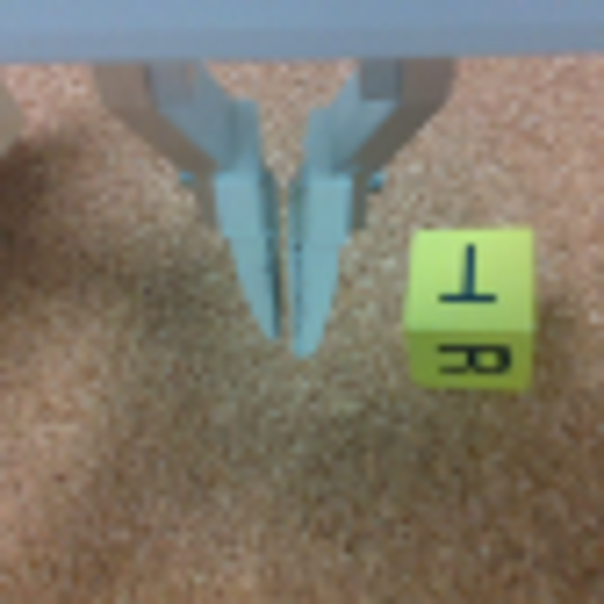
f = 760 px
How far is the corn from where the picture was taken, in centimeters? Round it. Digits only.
Not in frame
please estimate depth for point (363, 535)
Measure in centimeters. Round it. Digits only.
21
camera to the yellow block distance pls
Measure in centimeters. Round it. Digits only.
20
